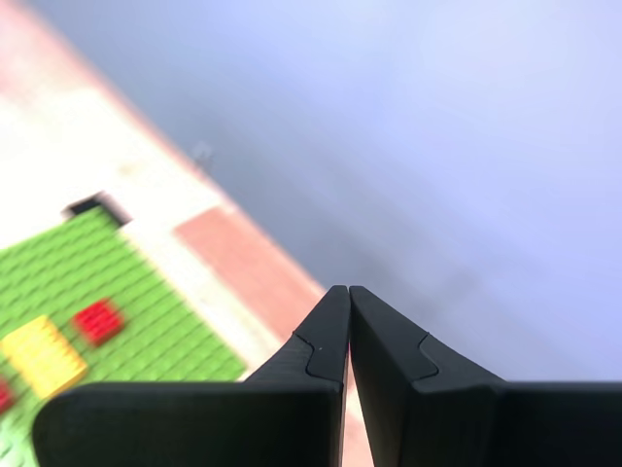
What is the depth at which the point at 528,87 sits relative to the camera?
70.3cm

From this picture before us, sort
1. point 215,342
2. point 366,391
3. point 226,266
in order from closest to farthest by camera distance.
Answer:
point 366,391, point 215,342, point 226,266

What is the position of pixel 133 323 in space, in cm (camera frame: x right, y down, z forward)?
(-18.7, 9.2, 38.8)

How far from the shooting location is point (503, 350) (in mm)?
1017

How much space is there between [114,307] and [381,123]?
2.378 feet

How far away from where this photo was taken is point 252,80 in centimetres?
109.0

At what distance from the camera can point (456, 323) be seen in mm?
1074

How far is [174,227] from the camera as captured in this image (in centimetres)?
47.6

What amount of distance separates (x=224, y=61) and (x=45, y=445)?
122.6cm

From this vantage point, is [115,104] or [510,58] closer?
[115,104]

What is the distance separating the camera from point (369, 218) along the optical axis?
1.081 metres

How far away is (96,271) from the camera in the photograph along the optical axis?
0.405m

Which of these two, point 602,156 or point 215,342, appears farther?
point 602,156

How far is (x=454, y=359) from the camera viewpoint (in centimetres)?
6.5

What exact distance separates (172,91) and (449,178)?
981mm

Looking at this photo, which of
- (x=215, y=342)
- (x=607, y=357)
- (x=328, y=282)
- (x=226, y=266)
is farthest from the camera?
(x=328, y=282)

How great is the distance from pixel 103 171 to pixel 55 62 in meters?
0.235

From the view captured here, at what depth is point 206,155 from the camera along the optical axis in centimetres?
137.1

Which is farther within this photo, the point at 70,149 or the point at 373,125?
the point at 373,125

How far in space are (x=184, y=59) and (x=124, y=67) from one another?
34.2cm

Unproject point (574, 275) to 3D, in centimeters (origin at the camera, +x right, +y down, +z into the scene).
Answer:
(55.4, 9.1, 81.8)

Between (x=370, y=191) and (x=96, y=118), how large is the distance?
0.676 metres

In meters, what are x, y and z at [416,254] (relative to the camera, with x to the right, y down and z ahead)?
(0.270, 0.057, 1.045)
